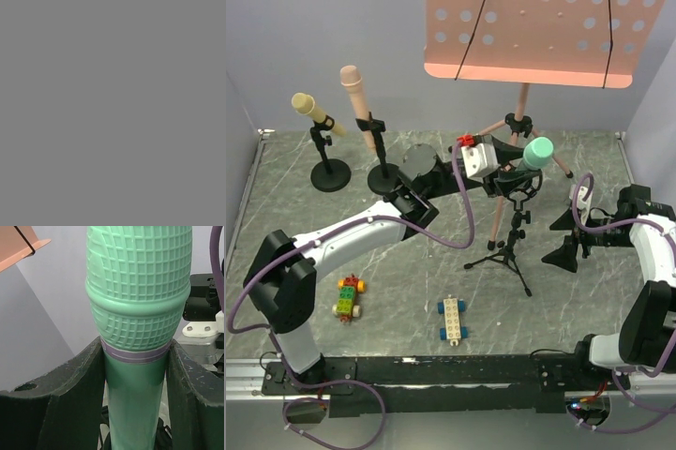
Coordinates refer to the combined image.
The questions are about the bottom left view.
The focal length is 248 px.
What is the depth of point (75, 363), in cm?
10.2
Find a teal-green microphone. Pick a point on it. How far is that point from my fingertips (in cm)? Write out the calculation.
Where the fingertips would meet: at (138, 343), depth ≈ 14.9 cm
Teal-green microphone: at (138, 290), depth ≈ 8.9 cm
Forward = object depth − fingertip depth = 8.9 − 14.9 = -6.0 cm
Right of the fingertips ≈ 0.2 cm
Down from the fingertips ≈ -2.6 cm
Straight-line distance = √(forward² + right² + down²) = √((-6.0)² + 0.2² + (-2.6)²) = 6.5 cm
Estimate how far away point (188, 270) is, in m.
0.099
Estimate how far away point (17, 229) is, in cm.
27.5
